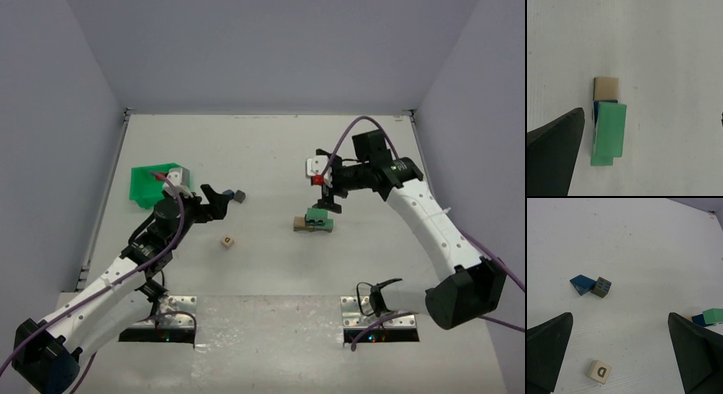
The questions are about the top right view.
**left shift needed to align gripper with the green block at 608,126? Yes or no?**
Yes.

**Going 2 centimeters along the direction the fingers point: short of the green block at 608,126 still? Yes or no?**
Yes.

